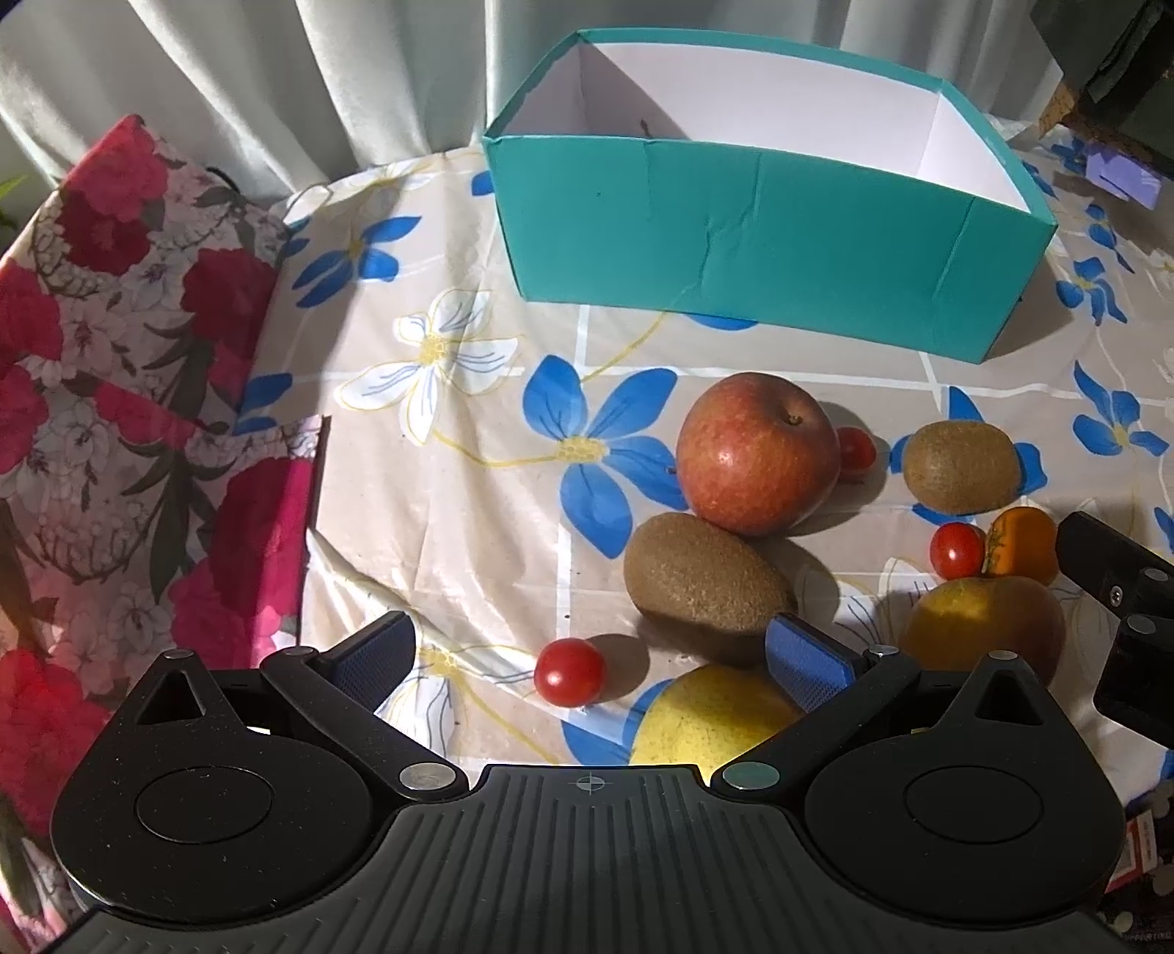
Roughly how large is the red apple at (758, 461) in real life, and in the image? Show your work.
Physical size ≈ 6.2 cm
Edges: (711, 386), (797, 522)
Size in the image = √((797 − 711)² + (522 − 386)²) = 161 px
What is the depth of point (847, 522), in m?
0.229
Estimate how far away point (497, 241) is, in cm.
34.0
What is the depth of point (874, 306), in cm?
25.1
